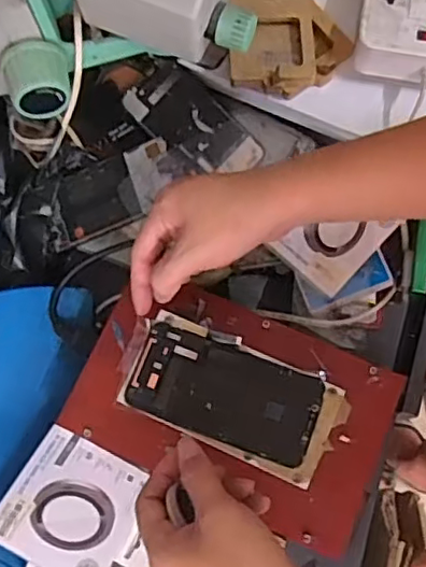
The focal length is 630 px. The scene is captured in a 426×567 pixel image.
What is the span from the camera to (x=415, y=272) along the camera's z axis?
0.601 metres

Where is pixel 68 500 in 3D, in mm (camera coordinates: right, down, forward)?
(-122, 183, 537)

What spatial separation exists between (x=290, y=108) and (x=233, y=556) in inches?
16.38

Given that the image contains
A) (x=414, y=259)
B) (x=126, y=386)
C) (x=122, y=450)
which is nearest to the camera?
(x=126, y=386)

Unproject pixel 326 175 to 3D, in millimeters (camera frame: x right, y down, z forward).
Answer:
(78, -73, 431)

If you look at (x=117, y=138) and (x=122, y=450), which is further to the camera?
(x=117, y=138)

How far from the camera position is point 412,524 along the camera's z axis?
107.5 centimetres

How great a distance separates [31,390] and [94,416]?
0.294 ft

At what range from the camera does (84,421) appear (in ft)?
1.770

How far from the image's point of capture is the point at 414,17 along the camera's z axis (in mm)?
578

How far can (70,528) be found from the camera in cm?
52.7

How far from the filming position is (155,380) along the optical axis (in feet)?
1.605

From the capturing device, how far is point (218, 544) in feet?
1.268

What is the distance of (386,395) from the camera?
1.783ft

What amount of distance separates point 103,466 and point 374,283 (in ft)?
0.984

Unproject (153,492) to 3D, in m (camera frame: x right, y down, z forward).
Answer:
(-0.042, 0.149, 0.453)

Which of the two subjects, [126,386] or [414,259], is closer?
[126,386]

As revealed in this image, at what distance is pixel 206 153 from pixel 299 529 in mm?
355

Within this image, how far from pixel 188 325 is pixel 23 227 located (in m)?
0.229

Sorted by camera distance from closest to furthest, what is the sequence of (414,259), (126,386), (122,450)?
(126,386) → (122,450) → (414,259)

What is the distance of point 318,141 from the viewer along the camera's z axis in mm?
641

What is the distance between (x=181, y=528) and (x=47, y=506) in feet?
0.549
